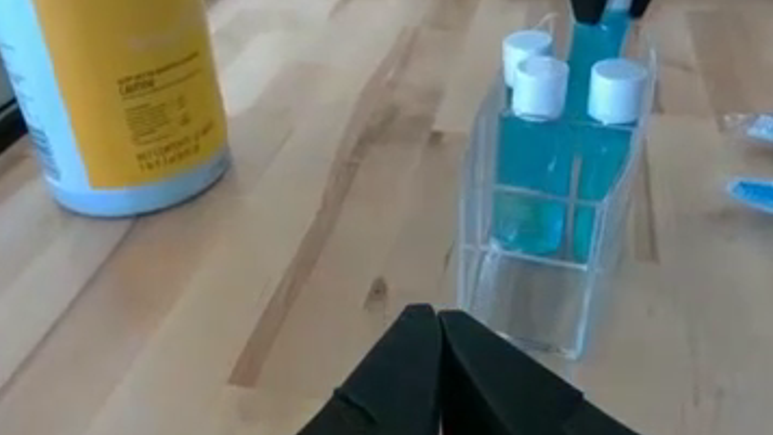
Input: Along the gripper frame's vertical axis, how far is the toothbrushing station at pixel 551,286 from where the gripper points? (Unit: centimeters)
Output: down 9.8 cm
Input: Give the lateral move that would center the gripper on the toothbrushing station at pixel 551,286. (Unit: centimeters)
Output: right 7.8 cm
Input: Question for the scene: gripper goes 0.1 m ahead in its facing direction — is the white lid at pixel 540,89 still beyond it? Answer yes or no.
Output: yes
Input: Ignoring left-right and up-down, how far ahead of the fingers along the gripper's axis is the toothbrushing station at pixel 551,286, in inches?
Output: 8.6 in
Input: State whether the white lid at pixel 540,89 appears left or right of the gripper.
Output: right
